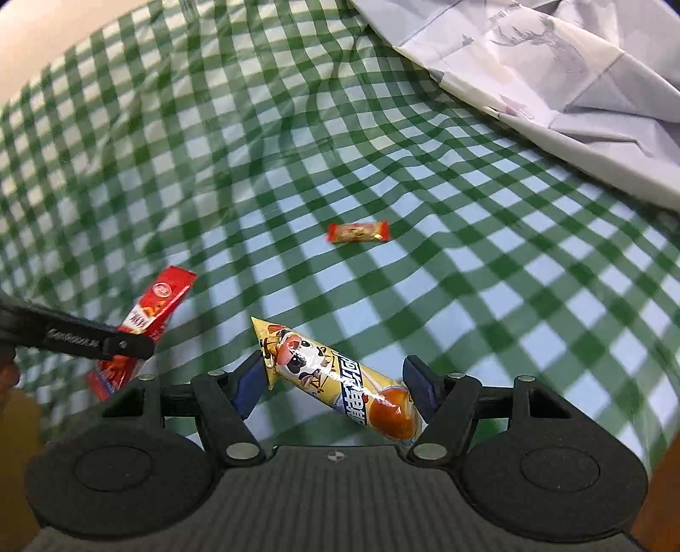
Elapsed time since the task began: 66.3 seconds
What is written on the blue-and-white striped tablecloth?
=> The tablecloth is green-and-white checked, with no writing.
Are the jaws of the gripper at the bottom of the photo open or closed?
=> Partly open, around a packet
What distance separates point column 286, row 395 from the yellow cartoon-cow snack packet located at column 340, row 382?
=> About 12.1 centimetres.
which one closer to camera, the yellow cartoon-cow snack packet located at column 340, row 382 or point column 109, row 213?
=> The yellow cartoon-cow snack packet located at column 340, row 382.
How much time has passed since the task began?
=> 66.3 seconds have passed since the task began.
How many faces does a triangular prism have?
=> A triangular prism has five faces.
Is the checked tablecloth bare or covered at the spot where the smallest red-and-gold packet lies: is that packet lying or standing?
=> Lying
